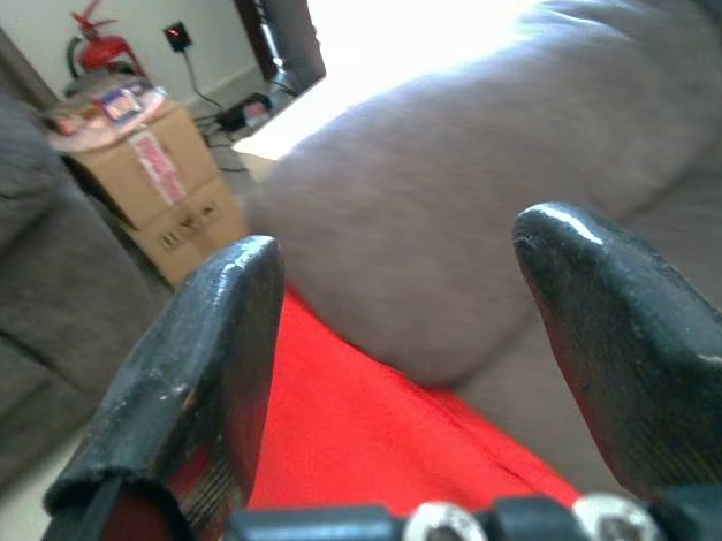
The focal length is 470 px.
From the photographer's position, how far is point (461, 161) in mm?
387

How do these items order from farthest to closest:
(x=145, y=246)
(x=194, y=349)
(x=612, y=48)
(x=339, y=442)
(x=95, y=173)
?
(x=145, y=246) → (x=95, y=173) → (x=612, y=48) → (x=339, y=442) → (x=194, y=349)

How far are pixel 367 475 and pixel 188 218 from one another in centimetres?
86.7

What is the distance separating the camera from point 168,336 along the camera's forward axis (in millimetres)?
61

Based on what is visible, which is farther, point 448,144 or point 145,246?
point 145,246

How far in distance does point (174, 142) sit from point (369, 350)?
796 mm

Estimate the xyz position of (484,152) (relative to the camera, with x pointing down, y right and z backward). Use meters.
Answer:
(-0.101, 0.104, -0.392)

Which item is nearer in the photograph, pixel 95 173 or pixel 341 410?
pixel 341 410

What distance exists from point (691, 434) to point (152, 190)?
1.065 metres

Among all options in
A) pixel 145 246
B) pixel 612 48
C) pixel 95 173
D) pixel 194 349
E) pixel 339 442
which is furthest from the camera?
pixel 145 246

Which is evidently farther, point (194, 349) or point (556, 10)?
point (556, 10)

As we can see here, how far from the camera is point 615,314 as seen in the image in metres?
0.066

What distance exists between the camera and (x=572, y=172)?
1.337 feet

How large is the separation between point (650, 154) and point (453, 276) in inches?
10.27

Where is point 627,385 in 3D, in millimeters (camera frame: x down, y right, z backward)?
(16, 37, -65)

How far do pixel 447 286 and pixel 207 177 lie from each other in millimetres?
846

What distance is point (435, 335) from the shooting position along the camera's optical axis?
0.362 m

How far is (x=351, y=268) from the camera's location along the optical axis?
366mm

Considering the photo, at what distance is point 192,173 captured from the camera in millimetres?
1028

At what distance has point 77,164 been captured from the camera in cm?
90.7

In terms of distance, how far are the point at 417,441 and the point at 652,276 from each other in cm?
29.1

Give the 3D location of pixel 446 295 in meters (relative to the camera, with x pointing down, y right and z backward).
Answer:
(0.019, 0.065, -0.359)

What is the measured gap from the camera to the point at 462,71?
1.485 feet
